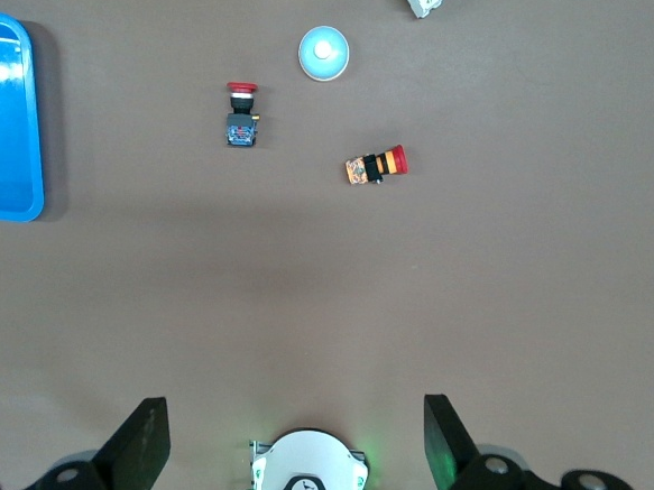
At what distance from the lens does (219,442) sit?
71.2 cm

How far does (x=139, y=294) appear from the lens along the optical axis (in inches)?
25.50

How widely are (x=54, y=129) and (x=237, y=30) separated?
0.287m

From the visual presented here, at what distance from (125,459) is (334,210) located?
1.652 feet

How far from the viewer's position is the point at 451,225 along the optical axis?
1.981 ft

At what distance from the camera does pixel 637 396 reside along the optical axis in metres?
0.662

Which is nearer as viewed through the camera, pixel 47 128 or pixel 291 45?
pixel 291 45

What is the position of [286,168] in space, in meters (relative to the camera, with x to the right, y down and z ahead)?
(-0.055, -0.104, 0.592)

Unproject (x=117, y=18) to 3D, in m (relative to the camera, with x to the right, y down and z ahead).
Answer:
(-0.269, -0.291, 0.550)

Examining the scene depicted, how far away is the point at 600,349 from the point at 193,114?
26.62 inches

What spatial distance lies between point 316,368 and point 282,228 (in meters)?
0.226

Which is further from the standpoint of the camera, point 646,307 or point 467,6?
point 646,307

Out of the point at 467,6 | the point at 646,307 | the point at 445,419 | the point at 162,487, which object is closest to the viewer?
the point at 445,419

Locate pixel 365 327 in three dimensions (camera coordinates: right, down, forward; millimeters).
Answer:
(57, 124, 648)

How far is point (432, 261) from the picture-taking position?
618 mm

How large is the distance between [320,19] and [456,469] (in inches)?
21.66

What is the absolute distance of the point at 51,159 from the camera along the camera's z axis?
600 mm

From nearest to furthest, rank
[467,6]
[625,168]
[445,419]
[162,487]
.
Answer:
[445,419] → [467,6] → [625,168] → [162,487]

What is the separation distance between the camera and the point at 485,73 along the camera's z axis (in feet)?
1.808

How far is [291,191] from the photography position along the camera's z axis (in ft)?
1.967

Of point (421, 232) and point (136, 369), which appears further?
point (136, 369)

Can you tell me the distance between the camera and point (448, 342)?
2.131 feet

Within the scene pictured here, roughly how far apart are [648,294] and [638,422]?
0.704 ft
